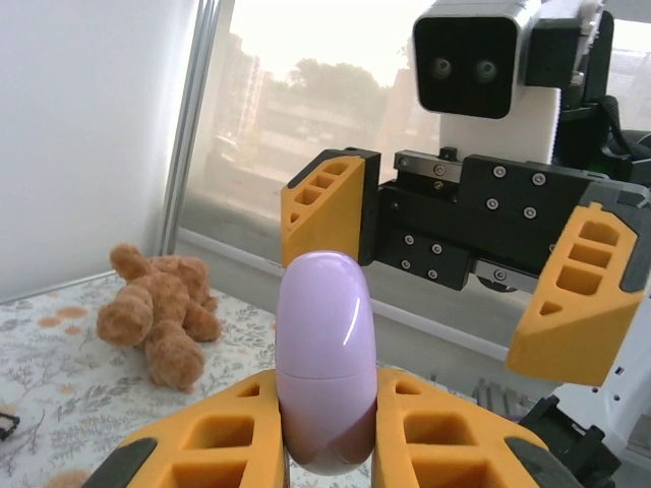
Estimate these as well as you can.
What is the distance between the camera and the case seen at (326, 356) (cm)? Approximately 7.1cm.
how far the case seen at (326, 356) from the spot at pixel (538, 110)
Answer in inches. Close to 6.0in.
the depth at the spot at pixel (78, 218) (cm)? The camera is 73.4cm from the spot at pixel (78, 218).
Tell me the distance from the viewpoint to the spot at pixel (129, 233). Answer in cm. The spot at pixel (129, 233) sits about 86.6cm away.
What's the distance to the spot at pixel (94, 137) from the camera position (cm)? 70.8cm.
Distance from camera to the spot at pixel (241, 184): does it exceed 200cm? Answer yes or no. no
